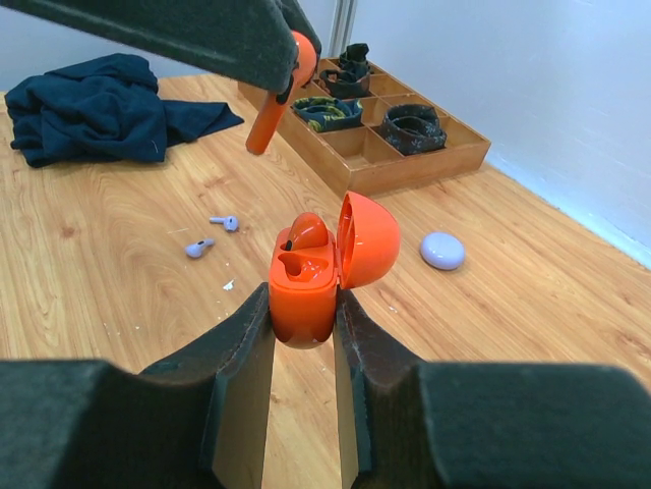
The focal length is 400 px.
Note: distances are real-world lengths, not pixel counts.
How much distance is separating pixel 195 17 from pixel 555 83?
2.024ft

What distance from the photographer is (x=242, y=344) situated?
90mm

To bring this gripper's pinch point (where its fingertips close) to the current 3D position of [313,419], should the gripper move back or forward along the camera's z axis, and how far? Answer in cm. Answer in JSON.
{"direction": "forward", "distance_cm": 14.7}

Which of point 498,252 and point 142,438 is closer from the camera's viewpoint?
point 142,438

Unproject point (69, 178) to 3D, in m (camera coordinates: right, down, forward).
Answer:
(-0.292, -0.073, 0.452)

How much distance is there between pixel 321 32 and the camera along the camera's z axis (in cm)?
84.8

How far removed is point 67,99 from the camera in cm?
46.6

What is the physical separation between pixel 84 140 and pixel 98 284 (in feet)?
0.634

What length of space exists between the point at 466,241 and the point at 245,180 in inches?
11.24

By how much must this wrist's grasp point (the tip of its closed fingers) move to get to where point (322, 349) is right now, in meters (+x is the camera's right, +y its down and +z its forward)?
(0.007, 0.073, 0.192)

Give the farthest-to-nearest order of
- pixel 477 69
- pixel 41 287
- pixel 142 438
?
pixel 477 69 > pixel 41 287 > pixel 142 438

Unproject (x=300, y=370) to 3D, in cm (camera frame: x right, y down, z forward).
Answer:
(-1.8, 10.5, 32.4)

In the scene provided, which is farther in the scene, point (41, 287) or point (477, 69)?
point (477, 69)

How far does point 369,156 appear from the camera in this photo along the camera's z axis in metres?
0.573

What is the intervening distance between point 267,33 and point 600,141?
0.600 metres

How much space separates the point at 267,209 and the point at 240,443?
1.311ft

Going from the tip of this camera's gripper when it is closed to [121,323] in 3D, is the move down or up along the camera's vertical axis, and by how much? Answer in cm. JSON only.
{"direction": "down", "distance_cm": 4.9}

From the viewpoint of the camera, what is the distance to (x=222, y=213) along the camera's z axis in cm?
45.0

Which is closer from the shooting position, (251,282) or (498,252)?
(251,282)

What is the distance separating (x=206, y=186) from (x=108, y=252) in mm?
143

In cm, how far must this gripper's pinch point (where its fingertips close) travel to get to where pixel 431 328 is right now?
26.1

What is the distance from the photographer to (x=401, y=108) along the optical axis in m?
0.563

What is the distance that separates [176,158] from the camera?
516 millimetres

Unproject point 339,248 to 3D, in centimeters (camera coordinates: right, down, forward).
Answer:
(0.6, 0.2, 13.1)

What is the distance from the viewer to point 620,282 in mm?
475

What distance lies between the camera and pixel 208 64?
0.092 meters

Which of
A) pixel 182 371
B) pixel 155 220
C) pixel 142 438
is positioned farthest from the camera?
pixel 155 220
